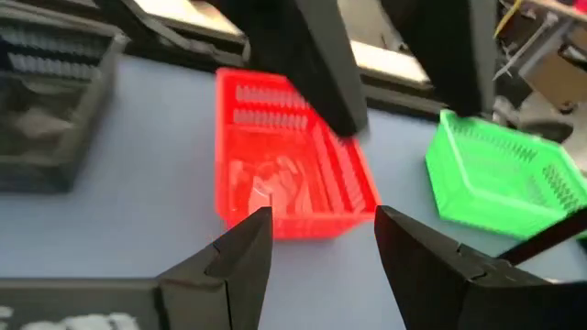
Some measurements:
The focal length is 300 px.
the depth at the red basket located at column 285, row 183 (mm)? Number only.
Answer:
267
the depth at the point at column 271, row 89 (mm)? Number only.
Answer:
274
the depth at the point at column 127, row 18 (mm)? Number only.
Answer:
294
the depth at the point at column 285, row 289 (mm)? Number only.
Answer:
207
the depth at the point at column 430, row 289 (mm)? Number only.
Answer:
71
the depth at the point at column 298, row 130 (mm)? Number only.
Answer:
311
